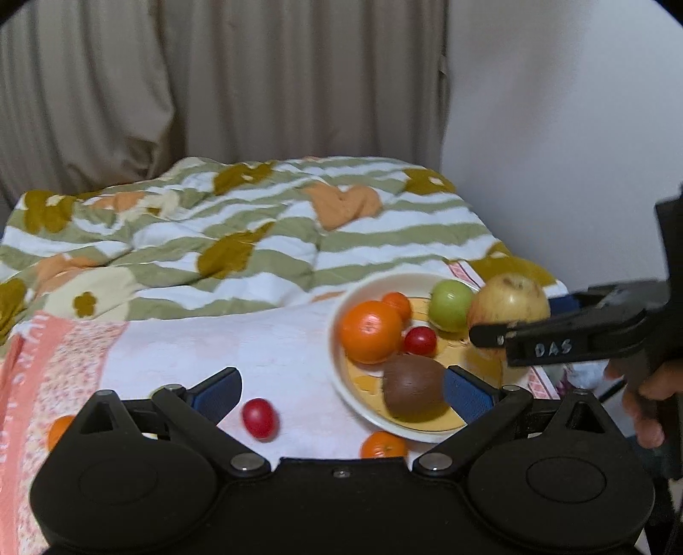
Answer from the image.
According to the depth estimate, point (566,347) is 0.135 m from the camera.
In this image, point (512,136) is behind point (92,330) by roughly 0.467 m.
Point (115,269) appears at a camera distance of 0.623 m.
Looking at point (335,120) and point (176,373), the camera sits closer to point (176,373).
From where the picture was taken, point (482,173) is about 1.009 m away.
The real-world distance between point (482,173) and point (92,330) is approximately 1.189 m.
